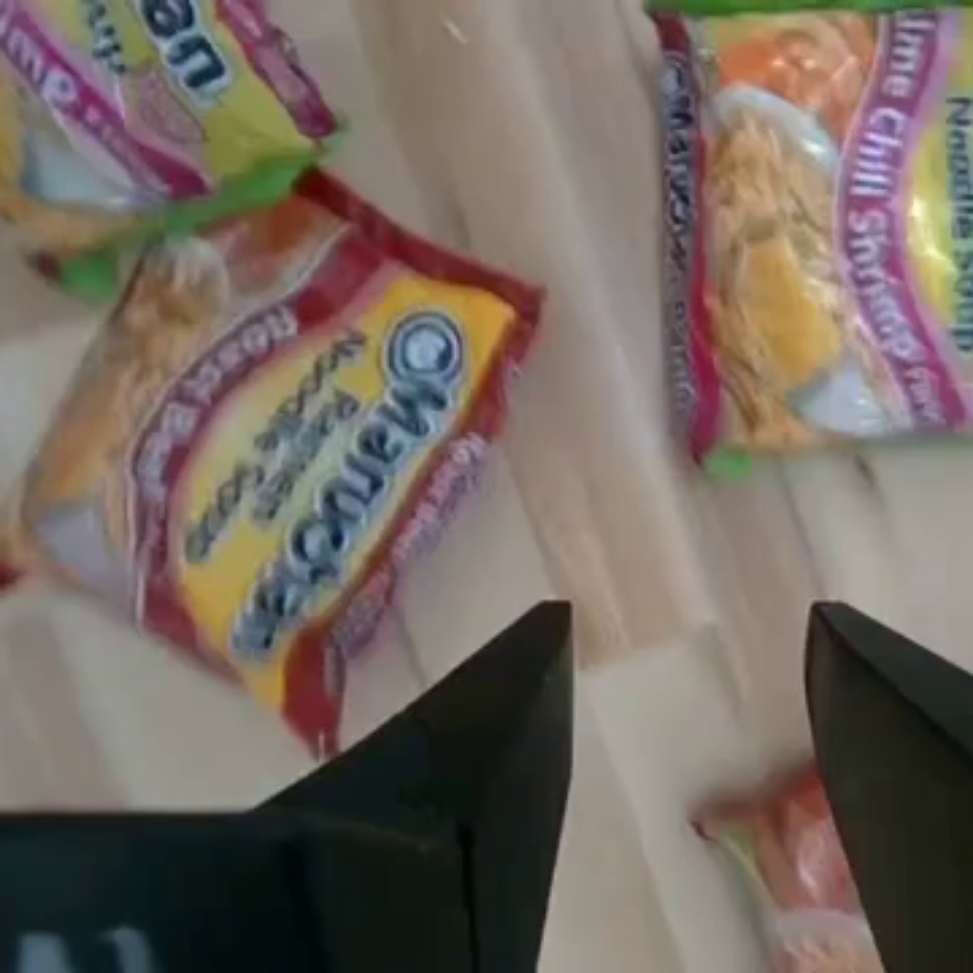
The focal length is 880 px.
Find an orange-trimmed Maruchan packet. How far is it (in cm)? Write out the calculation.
Pixel: (255, 468)
Edges: (160, 634), (378, 215)
Span in pixels = √((378 - 160)² + (634 - 215)²) = 472 px
Actual span ≈ 12.5 cm
Depth = focal length × actual span / span in pixels = 880 × 12.5 / 472 = 23.3 cm
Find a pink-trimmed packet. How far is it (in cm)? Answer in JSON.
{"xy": [860, 201], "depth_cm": 23.6}
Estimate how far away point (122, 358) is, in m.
0.23
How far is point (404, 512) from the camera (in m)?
0.22
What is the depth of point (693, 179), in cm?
24.6
